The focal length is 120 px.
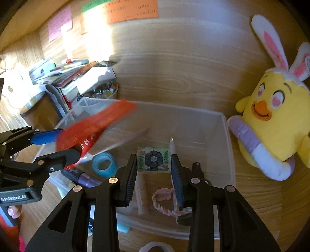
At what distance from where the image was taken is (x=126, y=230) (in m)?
0.111

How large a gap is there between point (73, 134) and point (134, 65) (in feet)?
0.668

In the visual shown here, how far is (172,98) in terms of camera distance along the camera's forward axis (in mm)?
279

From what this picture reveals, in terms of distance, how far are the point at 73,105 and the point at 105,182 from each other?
267 millimetres

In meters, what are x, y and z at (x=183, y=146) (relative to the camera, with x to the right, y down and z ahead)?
(0.056, 0.030, 0.210)

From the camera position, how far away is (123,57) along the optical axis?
237 millimetres

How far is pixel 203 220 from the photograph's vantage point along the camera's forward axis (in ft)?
0.141

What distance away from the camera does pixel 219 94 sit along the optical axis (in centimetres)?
23.1

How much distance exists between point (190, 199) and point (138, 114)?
15.8 cm

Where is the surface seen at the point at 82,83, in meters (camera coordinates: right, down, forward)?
(-0.161, -0.103, 0.227)

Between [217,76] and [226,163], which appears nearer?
[226,163]

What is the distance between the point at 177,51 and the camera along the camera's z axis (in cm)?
19.8

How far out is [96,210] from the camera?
0.048m

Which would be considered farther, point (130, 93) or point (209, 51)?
point (130, 93)

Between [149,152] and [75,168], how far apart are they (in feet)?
0.433

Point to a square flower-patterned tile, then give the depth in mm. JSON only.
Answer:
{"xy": [154, 159], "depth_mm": 118}

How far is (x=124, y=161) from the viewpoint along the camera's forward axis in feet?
0.645

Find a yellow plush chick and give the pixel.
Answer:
(271, 120)

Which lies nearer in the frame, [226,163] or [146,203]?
[226,163]
